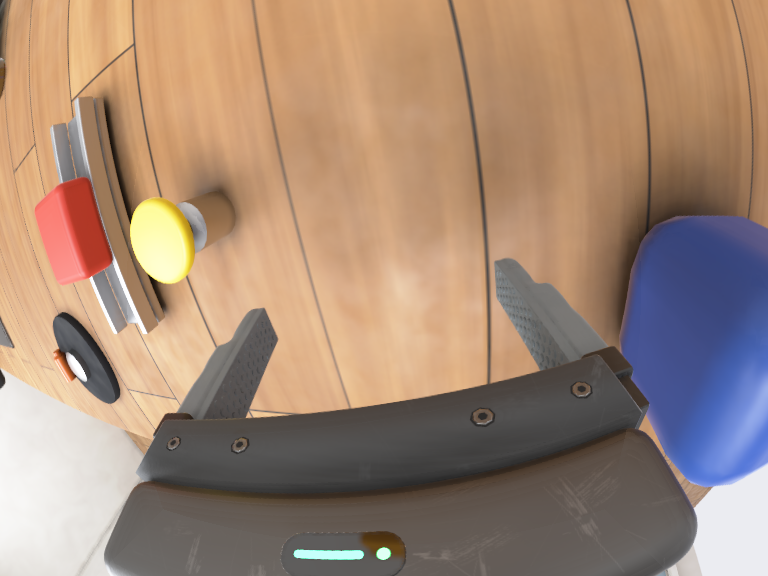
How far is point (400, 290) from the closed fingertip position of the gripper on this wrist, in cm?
7.0

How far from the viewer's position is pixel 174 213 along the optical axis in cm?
15.1

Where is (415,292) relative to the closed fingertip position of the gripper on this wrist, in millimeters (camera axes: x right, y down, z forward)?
(23, -4, 67)

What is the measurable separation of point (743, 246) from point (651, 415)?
0.106 metres

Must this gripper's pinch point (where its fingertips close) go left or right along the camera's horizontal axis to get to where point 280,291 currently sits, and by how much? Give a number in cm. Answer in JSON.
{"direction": "left", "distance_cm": 7.5}

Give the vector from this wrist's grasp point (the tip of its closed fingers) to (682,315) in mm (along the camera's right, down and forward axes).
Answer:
(143, 6, -44)

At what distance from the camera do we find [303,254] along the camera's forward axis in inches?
8.68

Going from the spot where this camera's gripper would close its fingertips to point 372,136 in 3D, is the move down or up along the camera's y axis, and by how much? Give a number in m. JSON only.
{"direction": "up", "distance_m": 0.096}

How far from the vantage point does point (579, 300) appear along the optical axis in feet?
0.661

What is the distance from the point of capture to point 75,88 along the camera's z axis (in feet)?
0.586

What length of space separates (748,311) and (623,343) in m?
0.109

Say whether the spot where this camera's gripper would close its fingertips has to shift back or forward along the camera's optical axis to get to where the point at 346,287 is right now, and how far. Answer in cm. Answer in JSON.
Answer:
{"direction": "forward", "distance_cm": 7.4}

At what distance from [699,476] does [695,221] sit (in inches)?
5.36

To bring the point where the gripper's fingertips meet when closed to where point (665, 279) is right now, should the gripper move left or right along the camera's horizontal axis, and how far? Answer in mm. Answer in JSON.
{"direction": "right", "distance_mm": 148}

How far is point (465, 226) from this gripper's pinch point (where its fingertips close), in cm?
8.0

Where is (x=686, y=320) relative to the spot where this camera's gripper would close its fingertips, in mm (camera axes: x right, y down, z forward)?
(143, 8, -47)

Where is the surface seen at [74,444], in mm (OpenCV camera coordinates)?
(-2956, 1495, 1857)

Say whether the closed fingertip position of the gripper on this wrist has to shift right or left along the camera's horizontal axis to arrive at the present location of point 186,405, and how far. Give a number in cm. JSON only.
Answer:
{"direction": "left", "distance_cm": 6.6}

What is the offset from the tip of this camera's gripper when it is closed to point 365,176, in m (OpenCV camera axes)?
(-0.009, -0.075, 0.038)

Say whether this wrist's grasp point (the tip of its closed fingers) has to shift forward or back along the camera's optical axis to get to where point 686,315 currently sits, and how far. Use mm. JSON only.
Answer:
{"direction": "back", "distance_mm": 47}
